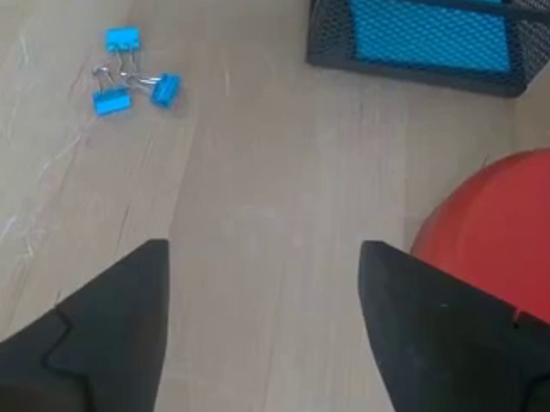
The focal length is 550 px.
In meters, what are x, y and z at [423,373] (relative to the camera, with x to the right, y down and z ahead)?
(0.021, 0.024, 0.085)

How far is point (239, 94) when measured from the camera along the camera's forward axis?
256 millimetres

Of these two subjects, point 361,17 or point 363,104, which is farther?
point 363,104

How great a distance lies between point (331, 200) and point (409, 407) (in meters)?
0.152

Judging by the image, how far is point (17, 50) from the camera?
24.6cm

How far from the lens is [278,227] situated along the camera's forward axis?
0.746 feet

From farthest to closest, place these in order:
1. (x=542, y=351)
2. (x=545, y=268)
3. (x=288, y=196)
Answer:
1. (x=288, y=196)
2. (x=545, y=268)
3. (x=542, y=351)

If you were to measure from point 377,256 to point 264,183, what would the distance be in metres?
0.137

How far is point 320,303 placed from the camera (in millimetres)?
216

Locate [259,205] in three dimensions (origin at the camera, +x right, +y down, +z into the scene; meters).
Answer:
(-0.007, 0.000, 0.230)

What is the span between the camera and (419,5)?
241 millimetres

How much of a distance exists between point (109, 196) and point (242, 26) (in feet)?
0.376

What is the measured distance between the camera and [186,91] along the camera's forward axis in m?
0.252

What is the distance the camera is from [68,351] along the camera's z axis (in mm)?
65

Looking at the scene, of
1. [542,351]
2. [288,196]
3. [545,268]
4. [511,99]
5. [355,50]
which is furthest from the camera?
[511,99]

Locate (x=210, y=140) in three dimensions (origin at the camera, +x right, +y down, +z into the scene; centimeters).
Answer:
(-2.9, -2.9, 24.1)

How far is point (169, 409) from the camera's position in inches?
7.38

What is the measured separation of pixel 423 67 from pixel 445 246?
0.098 m

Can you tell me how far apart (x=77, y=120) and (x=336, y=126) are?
0.115 m

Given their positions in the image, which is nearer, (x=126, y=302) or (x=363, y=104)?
(x=126, y=302)

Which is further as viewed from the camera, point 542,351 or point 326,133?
point 326,133

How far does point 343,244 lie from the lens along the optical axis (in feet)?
0.753

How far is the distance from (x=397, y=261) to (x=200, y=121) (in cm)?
16.3
